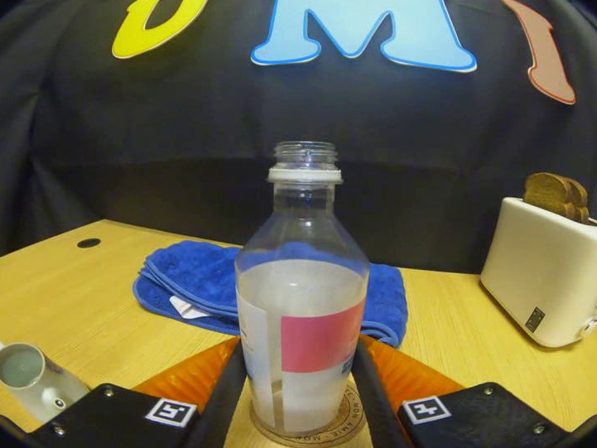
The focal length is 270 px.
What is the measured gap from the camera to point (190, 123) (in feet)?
1.36

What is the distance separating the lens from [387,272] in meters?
0.29

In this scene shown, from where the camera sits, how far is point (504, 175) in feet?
1.01

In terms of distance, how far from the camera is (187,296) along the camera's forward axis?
26.3 centimetres

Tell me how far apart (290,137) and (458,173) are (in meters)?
0.26

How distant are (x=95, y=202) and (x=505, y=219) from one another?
840mm

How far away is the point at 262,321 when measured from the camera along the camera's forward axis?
88 millimetres

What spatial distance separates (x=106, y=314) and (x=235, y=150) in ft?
1.10

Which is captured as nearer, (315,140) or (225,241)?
(315,140)

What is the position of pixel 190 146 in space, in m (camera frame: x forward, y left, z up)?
(0.428, 0.191, 0.156)

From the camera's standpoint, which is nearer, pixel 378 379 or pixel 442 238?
pixel 378 379

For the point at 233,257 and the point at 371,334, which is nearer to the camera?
the point at 371,334

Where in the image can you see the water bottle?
[303, 296]

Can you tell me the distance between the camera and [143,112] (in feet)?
1.42

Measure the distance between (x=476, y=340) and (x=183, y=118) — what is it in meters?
0.57

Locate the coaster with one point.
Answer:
(319, 439)

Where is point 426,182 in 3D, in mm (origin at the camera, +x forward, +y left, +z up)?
(348, -184, 68)

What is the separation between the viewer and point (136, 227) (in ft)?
1.86

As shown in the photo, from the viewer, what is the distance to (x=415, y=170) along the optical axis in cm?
34.7
